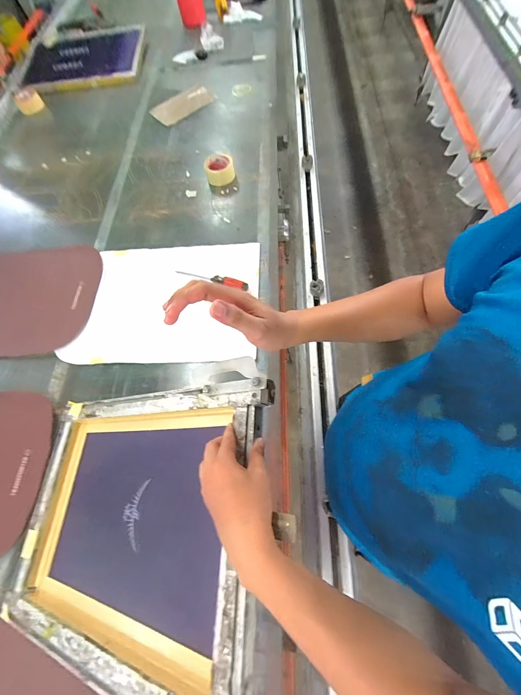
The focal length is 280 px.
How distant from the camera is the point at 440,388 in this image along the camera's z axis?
242mm

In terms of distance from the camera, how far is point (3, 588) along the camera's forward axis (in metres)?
0.562

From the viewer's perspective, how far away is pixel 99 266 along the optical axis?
0.860 meters

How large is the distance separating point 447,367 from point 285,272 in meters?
1.069

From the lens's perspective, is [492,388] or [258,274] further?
[258,274]

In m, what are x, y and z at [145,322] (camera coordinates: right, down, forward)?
(-0.320, -0.070, 0.776)

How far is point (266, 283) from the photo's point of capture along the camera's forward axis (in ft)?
2.572

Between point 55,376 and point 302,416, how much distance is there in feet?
2.117

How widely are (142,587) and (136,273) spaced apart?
0.741 m

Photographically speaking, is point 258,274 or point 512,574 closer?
point 512,574

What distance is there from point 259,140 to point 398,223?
109.0 cm

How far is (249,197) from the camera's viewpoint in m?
0.917

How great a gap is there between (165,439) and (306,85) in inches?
52.53

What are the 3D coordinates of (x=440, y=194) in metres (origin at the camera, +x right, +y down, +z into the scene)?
(1.078, -0.914, 1.614)

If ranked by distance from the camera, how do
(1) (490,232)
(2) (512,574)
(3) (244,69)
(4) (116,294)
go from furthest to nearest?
(3) (244,69)
(4) (116,294)
(1) (490,232)
(2) (512,574)

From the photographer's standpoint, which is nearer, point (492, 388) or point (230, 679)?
point (492, 388)

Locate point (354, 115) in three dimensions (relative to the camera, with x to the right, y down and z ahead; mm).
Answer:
(727, -1791, 2085)

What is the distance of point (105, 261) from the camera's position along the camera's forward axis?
864mm

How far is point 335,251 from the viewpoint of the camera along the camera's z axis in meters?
1.706

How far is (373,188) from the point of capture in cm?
178.7

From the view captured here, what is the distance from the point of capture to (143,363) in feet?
2.395

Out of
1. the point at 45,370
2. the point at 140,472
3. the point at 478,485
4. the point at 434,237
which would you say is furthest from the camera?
the point at 434,237

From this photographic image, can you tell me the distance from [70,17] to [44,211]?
1.109 metres
